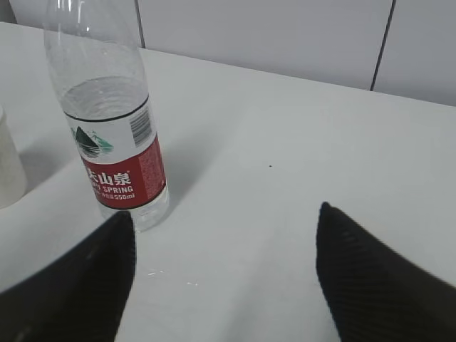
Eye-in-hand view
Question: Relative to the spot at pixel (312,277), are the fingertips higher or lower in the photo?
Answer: higher

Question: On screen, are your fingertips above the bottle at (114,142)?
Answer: no

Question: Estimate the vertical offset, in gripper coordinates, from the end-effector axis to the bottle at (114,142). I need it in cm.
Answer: 2.0 cm down

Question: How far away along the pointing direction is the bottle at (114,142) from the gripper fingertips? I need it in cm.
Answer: ~13.4 cm

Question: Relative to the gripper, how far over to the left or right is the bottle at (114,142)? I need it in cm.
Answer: 7.7 cm to the left

